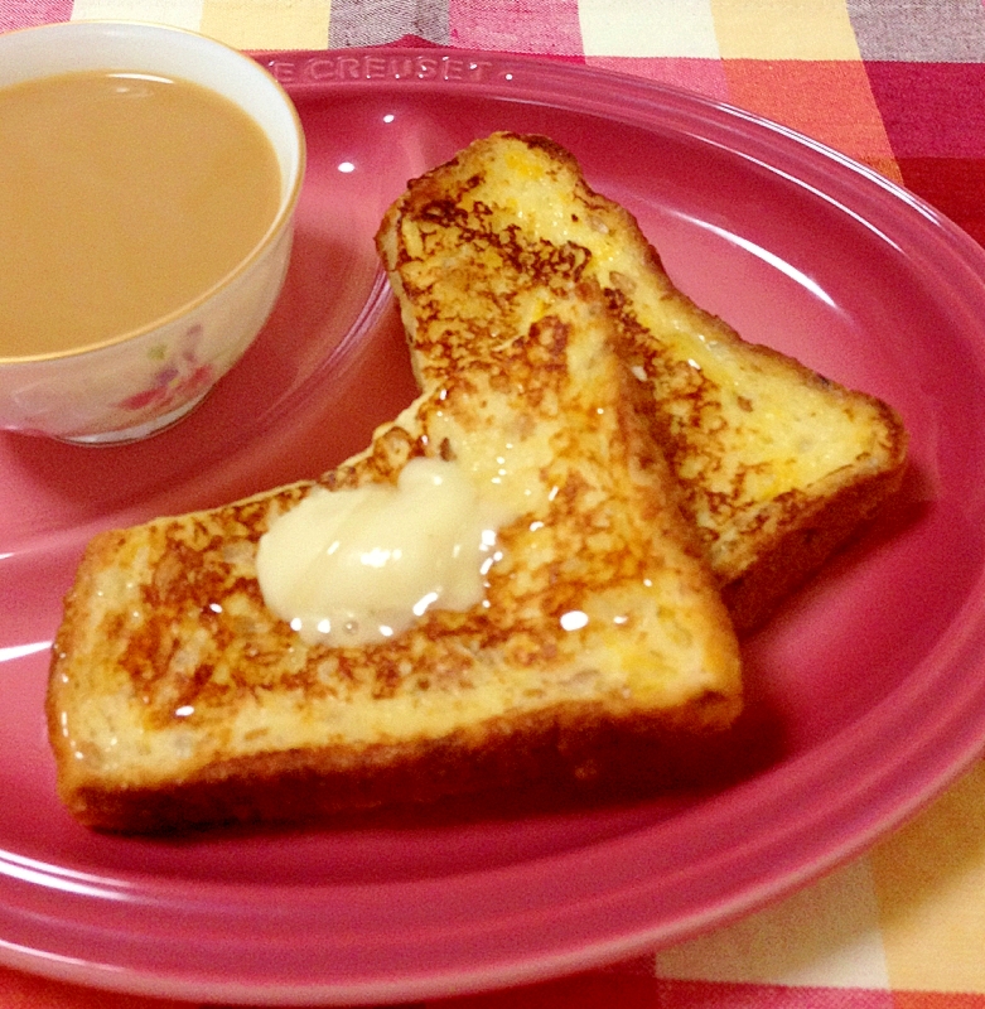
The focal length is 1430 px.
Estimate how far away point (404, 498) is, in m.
0.252
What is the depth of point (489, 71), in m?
0.329
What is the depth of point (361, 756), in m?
0.235
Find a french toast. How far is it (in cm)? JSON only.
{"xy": [440, 679], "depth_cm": 24.0}
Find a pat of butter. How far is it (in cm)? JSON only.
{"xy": [380, 555], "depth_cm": 24.4}
